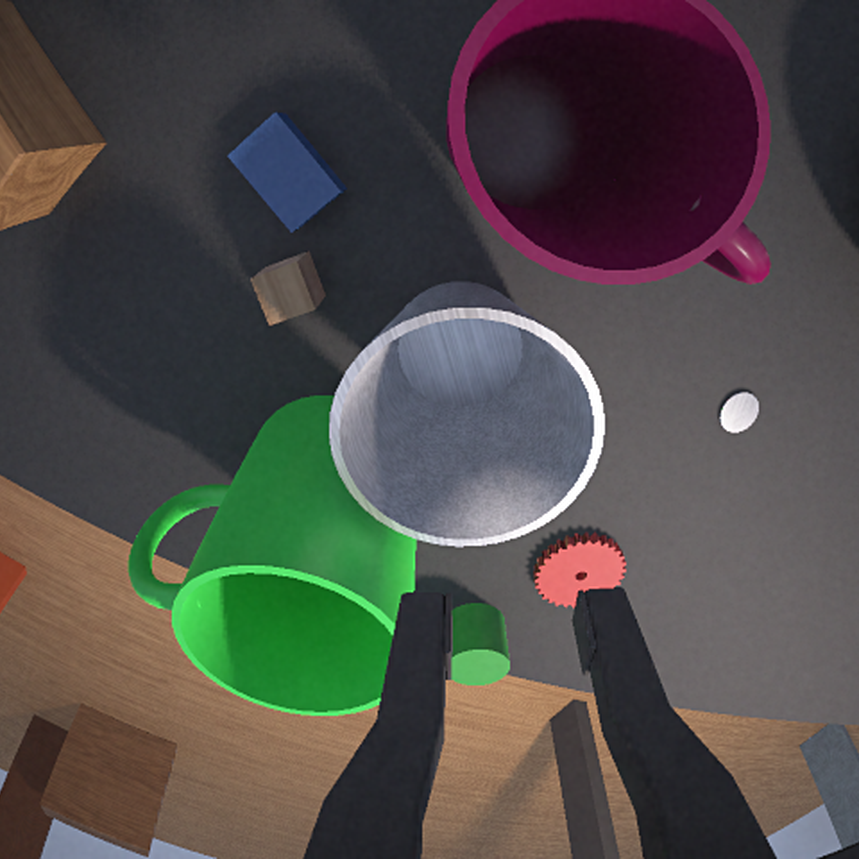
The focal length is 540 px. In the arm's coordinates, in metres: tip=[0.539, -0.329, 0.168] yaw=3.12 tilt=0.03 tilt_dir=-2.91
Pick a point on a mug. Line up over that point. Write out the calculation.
Mug: pixel (294, 535)
Spot straight below the gripper: (475, 348)
Error right in the picture ≈ -0.058 m
Error up in the picture ≈ -0.022 m
Picture right, in the arm's axes = (cos(yaw), sin(yaw)) = (cos(3.12), sin(3.12)) = (-1.000, 0.022)
Picture up, in the arm's axes = (-sin(yaw), cos(yaw)) = (-0.022, -1.000)
Move = error right × picture right + error up × picture up = -0.058 × (-1.000, 0.022) + (-0.022) × (-0.022, -1.000) = (0.058, 0.021) m
Goal = tip + move = (0.539, -0.329) + (0.058, 0.021) = (0.597, -0.308) m
Length of the move = √(0.058² + 0.021²) = 0.062 m
Lined up already (within 0.02 m)? 0.062 ≥ 0.02, so no
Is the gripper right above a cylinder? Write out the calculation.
Cylinder: pixel (478, 645)
Spot straight below the gripper: (475, 348)
Error right in the picture ≈ 0.001 m
Error up in the picture ≈ -0.155 m
Picture right, in the arm's axes = (cos(yaw), sin(yaw)) = (cos(3.12), sin(3.12)) = (-1.000, 0.022)
Picture up, in the arm's axes = (-sin(yaw), cos(yaw)) = (-0.022, -1.000)
Move = error right × picture right + error up × picture up = 0.001 × (-1.000, 0.022) + (-0.155) × (-0.022, -1.000) = (0.002, 0.155) m
Goal = tip + move = (0.539, -0.329) + (0.002, 0.155) = (0.541, -0.174) m
Length of the move = √(0.002² + 0.155²) = 0.155 m
Lined up (within 0.02 m)? 0.155 ≥ 0.02, so no
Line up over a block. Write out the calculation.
Block: pixel (289, 289)
Spot straight below the gripper: (475, 348)
Error right in the picture ≈ -0.070 m
Error up in the picture ≈ 0.032 m
Picture right, in the arm's axes = (cos(yaw), sin(yaw)) = (cos(3.12), sin(3.12)) = (-1.000, 0.022)
Picture up, in the arm's axes = (-sin(yaw), cos(yaw)) = (-0.022, -1.000)
Move = error right × picture right + error up × picture up = -0.070 × (-1.000, 0.022) + 0.032 × (-0.022, -1.000) = (0.069, -0.034) m
Goal = tip + move = (0.539, -0.329) + (0.069, -0.034) = (0.608, -0.363) m
Length of the move = √(0.069² + (-0.034)²) = 0.077 m
Lined up already (within 0.02 m)? 0.077 ≥ 0.02, so no
